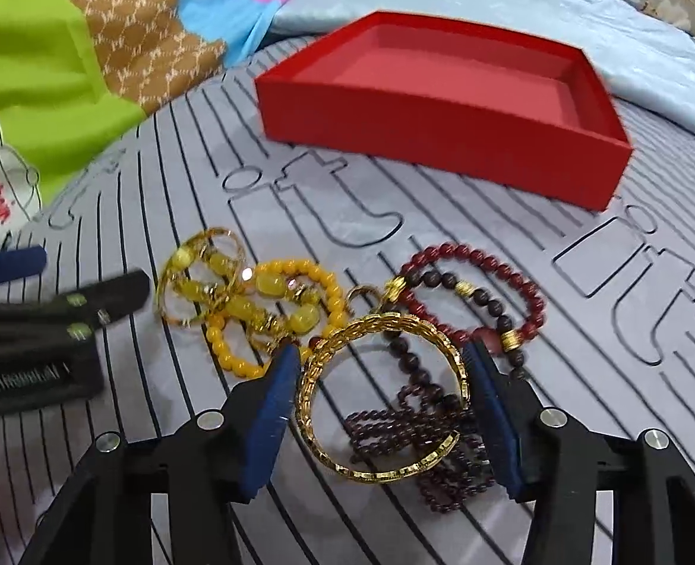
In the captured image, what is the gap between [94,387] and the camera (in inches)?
3.50

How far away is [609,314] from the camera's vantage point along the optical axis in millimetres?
147

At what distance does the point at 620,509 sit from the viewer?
0.051 meters

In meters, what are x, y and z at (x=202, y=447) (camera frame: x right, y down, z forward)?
(-0.031, 0.034, 0.067)

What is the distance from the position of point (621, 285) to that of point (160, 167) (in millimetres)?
316

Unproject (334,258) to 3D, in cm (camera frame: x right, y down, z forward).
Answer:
(-0.6, -1.2, 18.1)

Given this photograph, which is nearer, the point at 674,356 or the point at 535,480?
the point at 535,480

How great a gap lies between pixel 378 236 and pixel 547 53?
0.313 meters

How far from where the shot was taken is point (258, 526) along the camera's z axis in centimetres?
11.0

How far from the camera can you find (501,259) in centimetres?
17.3

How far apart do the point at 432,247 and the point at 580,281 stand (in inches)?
3.15

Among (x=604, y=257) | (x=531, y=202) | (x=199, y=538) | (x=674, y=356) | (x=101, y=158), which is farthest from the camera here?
(x=101, y=158)

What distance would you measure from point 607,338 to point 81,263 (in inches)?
11.88

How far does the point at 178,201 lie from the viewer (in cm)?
21.8

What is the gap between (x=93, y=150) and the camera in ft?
0.941

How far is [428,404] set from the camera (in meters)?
0.131

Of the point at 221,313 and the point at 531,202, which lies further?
the point at 531,202

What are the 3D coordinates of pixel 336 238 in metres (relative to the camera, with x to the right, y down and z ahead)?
(-0.006, -0.023, 0.189)

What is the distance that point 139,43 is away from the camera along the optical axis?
1.025 feet

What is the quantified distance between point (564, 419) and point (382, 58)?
388 millimetres

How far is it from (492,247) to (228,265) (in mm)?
133

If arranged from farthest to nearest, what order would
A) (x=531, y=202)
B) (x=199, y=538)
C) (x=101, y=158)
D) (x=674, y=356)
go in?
(x=101, y=158), (x=531, y=202), (x=674, y=356), (x=199, y=538)

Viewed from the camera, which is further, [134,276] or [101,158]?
[101,158]
